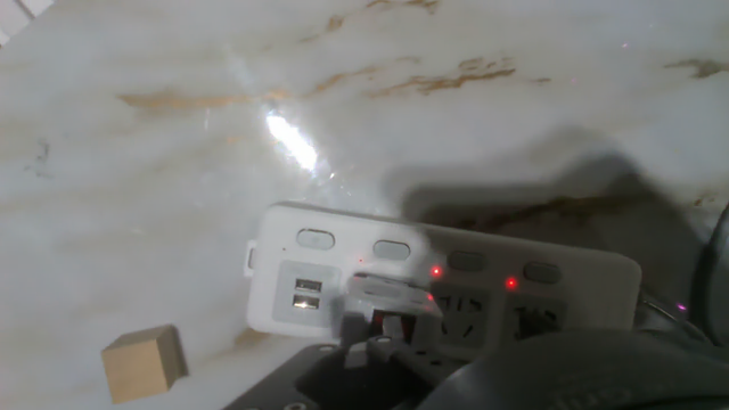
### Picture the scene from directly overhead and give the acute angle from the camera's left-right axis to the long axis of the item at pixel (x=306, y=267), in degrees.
9

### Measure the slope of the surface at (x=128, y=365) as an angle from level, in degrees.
2

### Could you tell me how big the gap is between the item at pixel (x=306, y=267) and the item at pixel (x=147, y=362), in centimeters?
4.8

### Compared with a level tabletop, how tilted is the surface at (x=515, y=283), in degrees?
1

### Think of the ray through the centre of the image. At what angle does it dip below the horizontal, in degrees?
86

